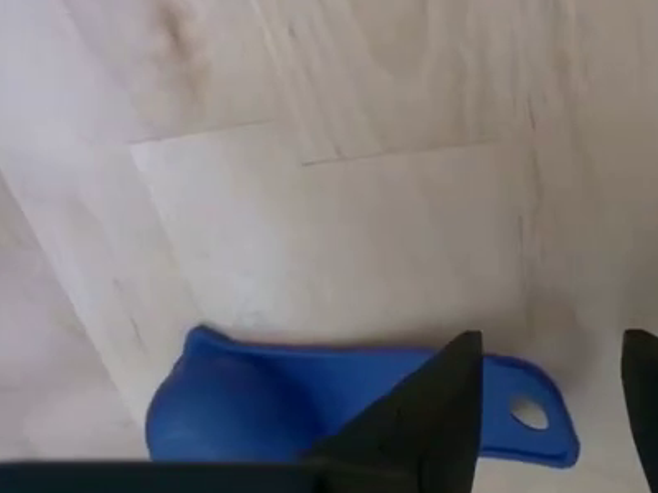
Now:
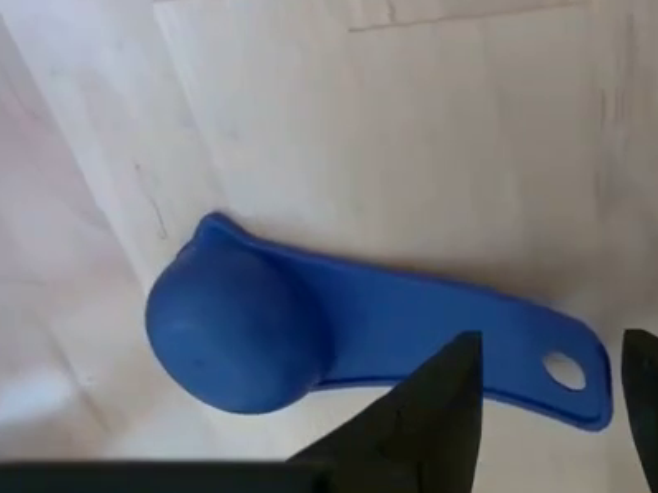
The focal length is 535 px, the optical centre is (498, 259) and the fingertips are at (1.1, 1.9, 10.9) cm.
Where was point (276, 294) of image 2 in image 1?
[263, 391]
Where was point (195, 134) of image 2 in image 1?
[171, 255]
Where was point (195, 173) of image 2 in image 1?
[172, 288]
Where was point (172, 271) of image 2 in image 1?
[168, 384]
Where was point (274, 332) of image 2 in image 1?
[266, 424]
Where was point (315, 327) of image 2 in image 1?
[303, 414]
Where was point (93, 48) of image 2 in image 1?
[76, 183]
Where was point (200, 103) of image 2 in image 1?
[175, 228]
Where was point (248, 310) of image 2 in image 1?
[240, 409]
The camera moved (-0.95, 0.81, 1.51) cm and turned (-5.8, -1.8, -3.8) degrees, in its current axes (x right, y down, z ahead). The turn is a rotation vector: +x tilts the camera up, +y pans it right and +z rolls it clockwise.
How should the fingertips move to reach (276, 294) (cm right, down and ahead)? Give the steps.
In image 1: (263, 391)
Lens distortion: small
Without the rotation = (263, 391) rotated by (5.8, 1.8, 3.8) degrees = (281, 319)
Disparity in y = 319 - 294 = 25 px
Pixels from centre = 319 - 259 = 60 px
Depth = (focal length * move down - pixels from centre * move ahead) / disparity = (535 * 0.81 - 60 * 1.51) / 25 = (433.35 - 90.6) / 25 = 342.75 / 25 = 13.7 cm
Right of the camera = (x - centre x) * depth / focal length = (276 - 498) * 13.7 / 535 = -5.7 cm
Down from the camera = (y - centre y) * depth / focal length = (294 - 259) * 13.7 / 535 = 0.9 cm
From the fingertips = (right, down, depth) - fingertips = (-5.7, 0.9, 13.7) - (1.1, 1.9, 10.9) = (-6.8, -1.0, 2.8) cm
Between the fingers? no
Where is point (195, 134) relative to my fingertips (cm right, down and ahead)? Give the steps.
In image 1: (171, 255)
Lens distortion: small
Without the rotation = (171, 255) rotated by (5.8, 1.8, 3.8) degrees = (194, 180)
Disparity in y = 180 - 134 = 46 px
Pixels from centre = 180 - 259 = -79 px
Depth = (focal length * move down - pixels from centre * move ahead) / disparity = (535 * 0.81 - (-79) * 1.51) / 46 = (433.35 - (-119.29)) / 46 = 552.64 / 46 = 12.0 cm
Right of the camera = (x - centre x) * depth / focal length = (195 - 498) * 12.0 / 535 = -6.8 cm
Down from the camera = (y - centre y) * depth / focal length = (134 - 259) * 12.0 / 535 = -2.8 cm
From the fingertips = (right, down, depth) - fingertips = (-6.8, -2.8, 12.0) - (1.1, 1.9, 10.9) = (-7.9, -4.7, 1.1) cm
Between the fingers? no
